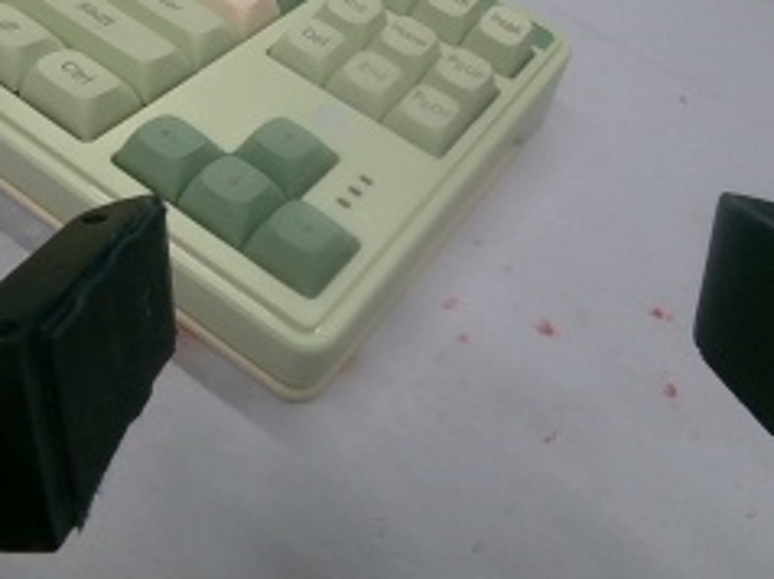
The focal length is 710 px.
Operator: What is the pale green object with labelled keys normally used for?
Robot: Typing on a computer
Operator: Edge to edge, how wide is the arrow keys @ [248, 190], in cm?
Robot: 1.7 cm
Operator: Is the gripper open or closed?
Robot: The gripper is open, with a wide gap between its two black fingers.
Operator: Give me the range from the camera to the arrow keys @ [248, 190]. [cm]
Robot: 15.5 cm
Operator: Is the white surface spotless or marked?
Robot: Marked with small reddish spots
